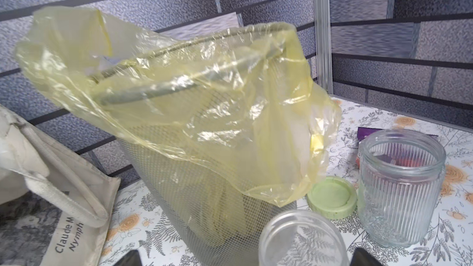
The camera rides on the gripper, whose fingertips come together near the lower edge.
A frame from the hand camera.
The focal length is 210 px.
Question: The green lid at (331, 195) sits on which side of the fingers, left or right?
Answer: right

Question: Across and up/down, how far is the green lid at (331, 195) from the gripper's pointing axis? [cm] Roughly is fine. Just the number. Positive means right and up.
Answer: 15, -16

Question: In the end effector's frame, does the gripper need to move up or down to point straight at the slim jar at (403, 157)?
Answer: down

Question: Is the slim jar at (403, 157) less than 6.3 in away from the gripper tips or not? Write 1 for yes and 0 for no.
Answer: 0

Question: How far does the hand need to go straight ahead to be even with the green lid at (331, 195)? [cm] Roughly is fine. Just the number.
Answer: 22

